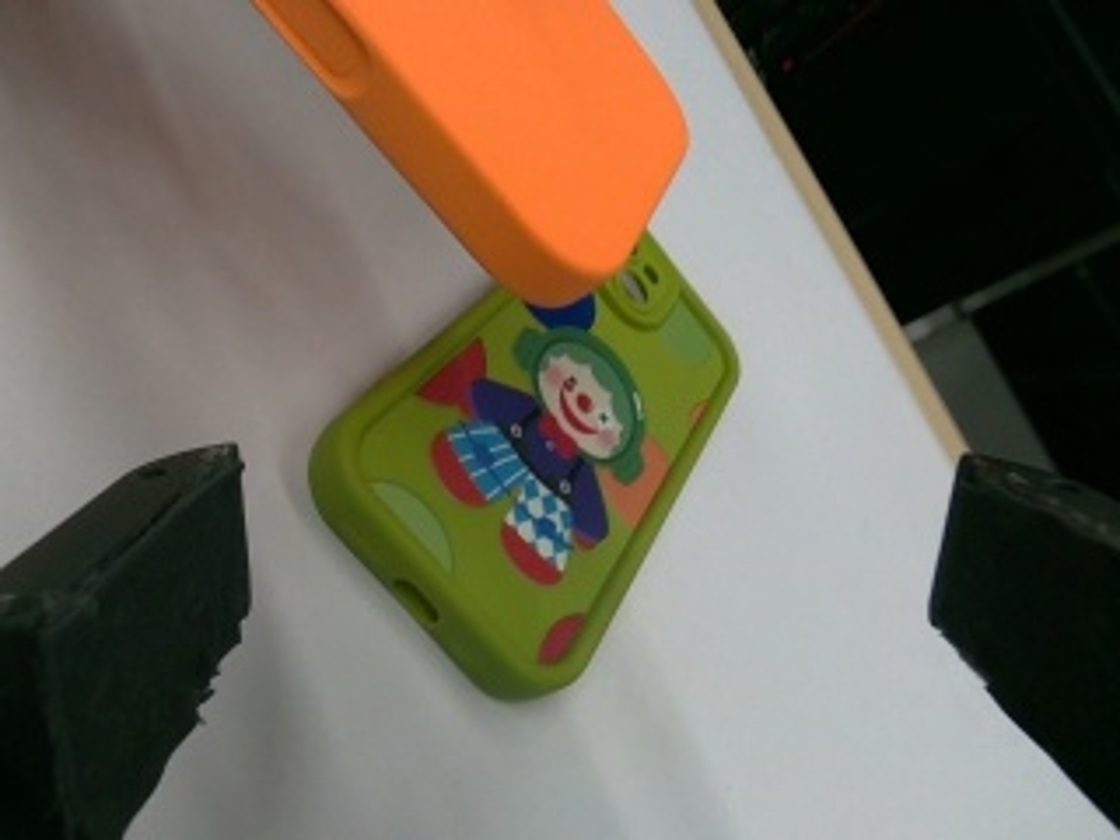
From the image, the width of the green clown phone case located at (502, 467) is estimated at 2.9 in.
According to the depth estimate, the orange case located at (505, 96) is 4.3 in from the camera.
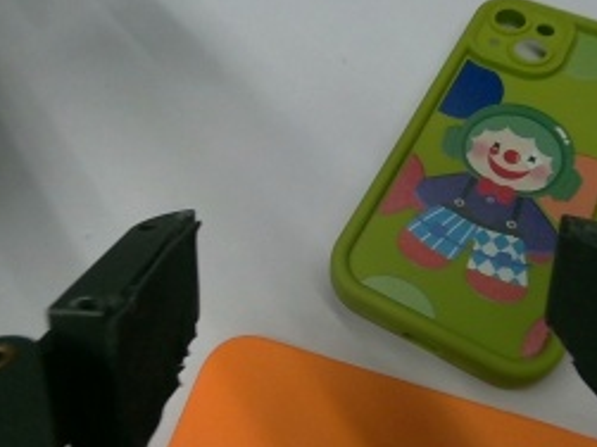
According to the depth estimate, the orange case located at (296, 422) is 5.8 in from the camera.
